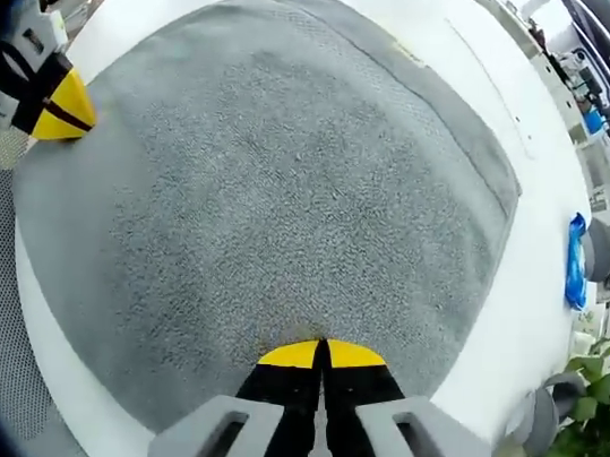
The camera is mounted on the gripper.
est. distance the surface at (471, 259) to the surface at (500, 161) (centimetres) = 12.8
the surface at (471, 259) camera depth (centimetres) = 14.5
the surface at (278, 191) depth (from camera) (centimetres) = 12.3
